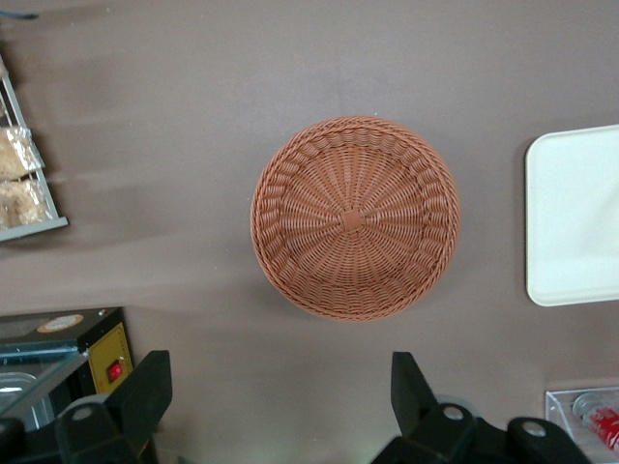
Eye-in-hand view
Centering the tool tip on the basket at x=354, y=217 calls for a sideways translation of 78 mm right.
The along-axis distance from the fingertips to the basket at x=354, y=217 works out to 411 mm.
